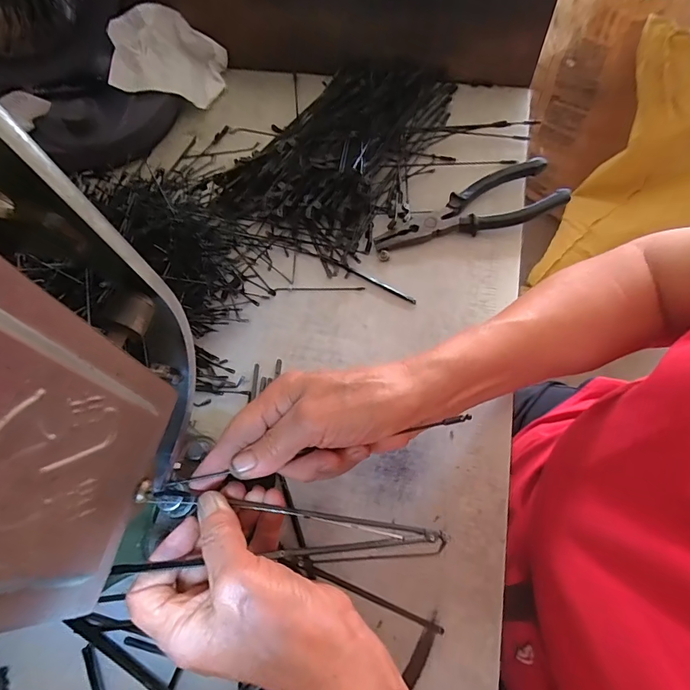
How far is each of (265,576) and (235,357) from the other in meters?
0.196

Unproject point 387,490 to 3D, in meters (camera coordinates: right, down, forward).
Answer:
(0.032, 0.107, 0.310)

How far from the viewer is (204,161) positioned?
46.7 cm

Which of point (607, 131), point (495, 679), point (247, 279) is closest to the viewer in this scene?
point (495, 679)

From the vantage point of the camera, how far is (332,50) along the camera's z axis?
476 millimetres

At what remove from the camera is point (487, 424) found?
0.324 m

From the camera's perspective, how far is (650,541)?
0.217m

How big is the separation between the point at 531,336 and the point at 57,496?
25.9 cm

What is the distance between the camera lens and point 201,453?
0.949 feet

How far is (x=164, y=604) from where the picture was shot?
0.211m

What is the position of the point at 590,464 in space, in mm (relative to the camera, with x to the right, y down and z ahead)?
(156, 76, 269)

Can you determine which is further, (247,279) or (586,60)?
(586,60)

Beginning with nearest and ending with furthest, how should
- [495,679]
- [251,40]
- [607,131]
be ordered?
[495,679], [251,40], [607,131]

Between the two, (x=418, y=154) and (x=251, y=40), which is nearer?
(x=418, y=154)

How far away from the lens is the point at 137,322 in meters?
0.190

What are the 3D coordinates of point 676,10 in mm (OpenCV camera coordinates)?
(620, -625, 789)

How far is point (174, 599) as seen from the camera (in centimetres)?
21.3

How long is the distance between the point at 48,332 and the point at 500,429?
0.295 metres

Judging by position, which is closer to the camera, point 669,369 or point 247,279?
point 669,369

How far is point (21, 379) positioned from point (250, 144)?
43.2 cm

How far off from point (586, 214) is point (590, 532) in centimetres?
107.7

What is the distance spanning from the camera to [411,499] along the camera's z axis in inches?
12.10
